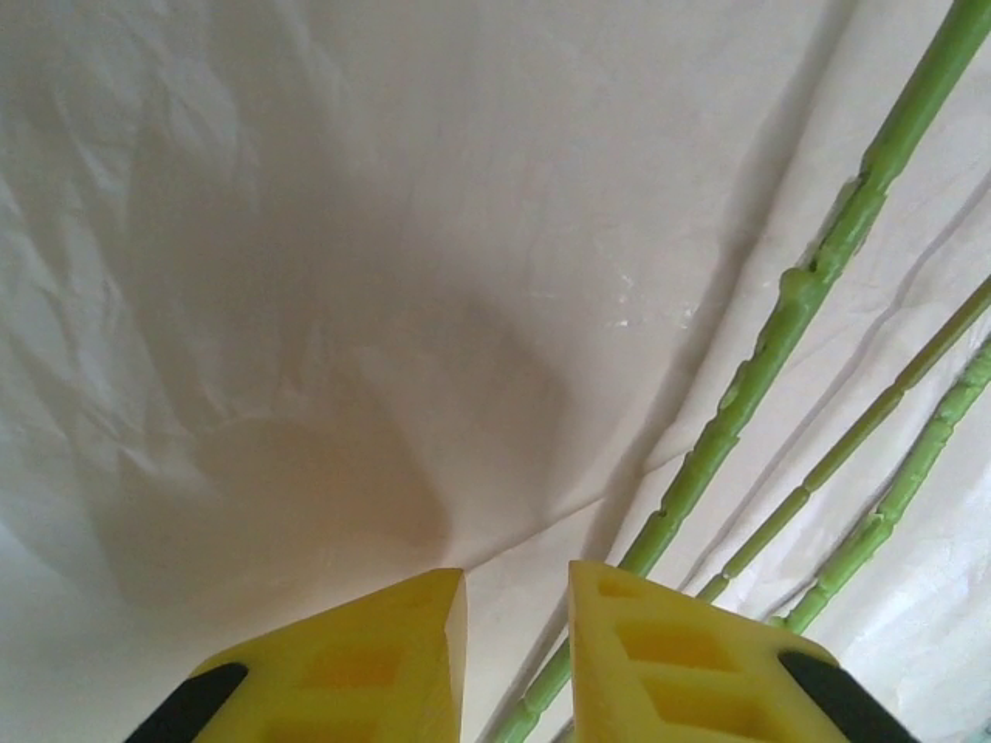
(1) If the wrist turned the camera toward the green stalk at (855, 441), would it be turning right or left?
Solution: right
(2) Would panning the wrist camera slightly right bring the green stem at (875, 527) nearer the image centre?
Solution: yes
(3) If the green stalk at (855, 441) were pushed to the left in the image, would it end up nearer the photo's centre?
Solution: yes
